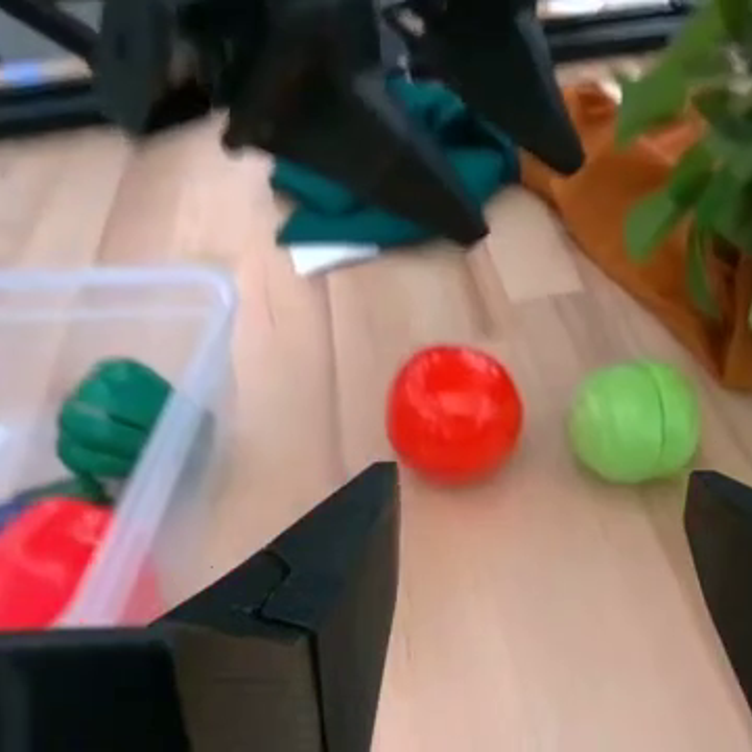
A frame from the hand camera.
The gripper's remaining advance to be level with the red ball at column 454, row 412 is 136 mm.
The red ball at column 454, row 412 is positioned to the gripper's left.
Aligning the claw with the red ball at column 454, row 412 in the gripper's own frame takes 18 mm left and 44 mm down.
